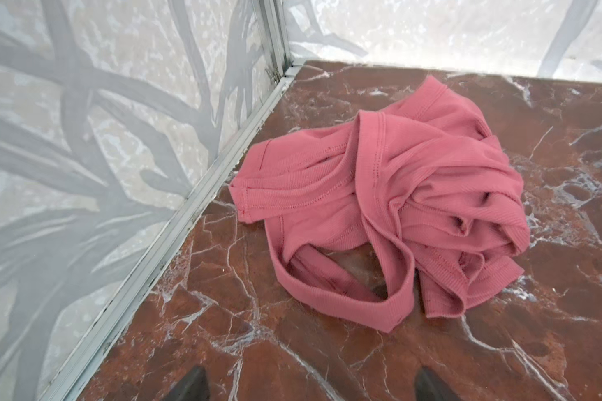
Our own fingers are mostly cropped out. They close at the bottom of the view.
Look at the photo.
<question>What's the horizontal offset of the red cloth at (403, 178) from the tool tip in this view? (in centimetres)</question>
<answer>7.1 centimetres right</answer>
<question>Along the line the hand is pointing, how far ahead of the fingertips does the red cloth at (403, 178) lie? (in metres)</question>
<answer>0.146 metres</answer>
